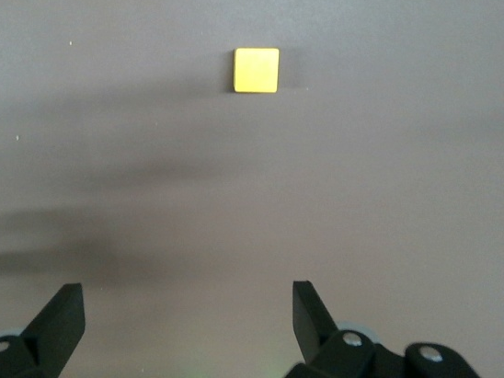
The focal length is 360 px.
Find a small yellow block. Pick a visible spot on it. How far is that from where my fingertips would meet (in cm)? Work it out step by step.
Where the fingertips would meet: pixel (188, 288), depth ≈ 16.4 cm
Small yellow block: pixel (256, 64), depth ≈ 42.4 cm
Forward = object depth - fingertip depth = 42.4 - 16.4 = 26.0 cm
Right of the fingertips ≈ 6.3 cm
Down from the fingertips ≈ -17.2 cm
Straight-line distance = sqrt(forward^2 + right^2 + down^2) = sqrt(26.0^2 + 6.3^2 + (-17.2)^2) = 31.8 cm
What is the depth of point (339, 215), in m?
0.52
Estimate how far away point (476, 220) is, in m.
0.52
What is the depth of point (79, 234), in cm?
54.1
